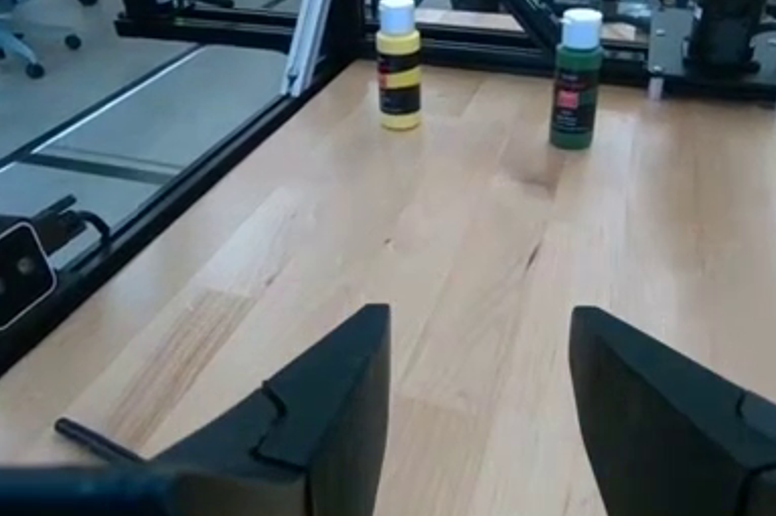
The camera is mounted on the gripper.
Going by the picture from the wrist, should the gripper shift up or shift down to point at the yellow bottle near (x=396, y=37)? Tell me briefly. The gripper should go up.
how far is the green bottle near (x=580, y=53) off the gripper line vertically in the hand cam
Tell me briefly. About 3 mm up.
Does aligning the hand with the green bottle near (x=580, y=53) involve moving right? Yes
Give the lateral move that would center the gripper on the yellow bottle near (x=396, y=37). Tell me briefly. 35 mm left to line up with the yellow bottle near (x=396, y=37).
